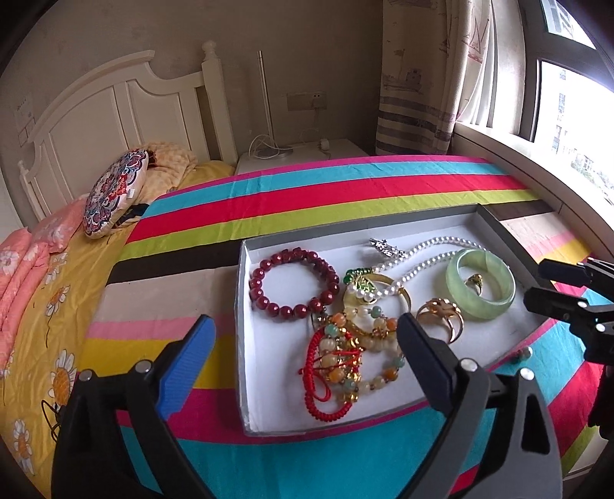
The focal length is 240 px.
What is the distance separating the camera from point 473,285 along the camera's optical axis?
0.619 feet

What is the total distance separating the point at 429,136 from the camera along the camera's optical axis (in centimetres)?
65.5

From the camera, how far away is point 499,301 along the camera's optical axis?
0.151 meters

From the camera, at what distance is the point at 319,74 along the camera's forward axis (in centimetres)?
81.3

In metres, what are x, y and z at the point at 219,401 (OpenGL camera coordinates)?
(-0.063, -0.109, -0.141)

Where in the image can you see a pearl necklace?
(420, 271)

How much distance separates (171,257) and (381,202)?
0.290 metres

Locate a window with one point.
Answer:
[568,115]

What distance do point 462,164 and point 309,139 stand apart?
0.756 m

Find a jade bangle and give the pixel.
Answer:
(482, 284)

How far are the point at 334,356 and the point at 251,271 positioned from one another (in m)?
0.118

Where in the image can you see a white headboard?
(114, 108)

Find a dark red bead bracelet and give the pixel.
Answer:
(293, 282)

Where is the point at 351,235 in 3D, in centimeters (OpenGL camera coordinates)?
(4.7, 1.8, -23.9)

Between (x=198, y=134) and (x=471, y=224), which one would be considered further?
(x=198, y=134)

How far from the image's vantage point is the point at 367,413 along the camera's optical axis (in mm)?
127

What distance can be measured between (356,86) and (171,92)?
0.820 meters

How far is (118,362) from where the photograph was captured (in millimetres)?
159

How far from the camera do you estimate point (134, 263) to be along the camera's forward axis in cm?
26.5

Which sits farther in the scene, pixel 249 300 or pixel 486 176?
pixel 486 176

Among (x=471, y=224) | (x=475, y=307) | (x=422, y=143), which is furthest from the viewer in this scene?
(x=422, y=143)

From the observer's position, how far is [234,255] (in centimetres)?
25.7

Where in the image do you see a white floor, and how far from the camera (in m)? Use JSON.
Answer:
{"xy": [268, 384], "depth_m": 0.149}
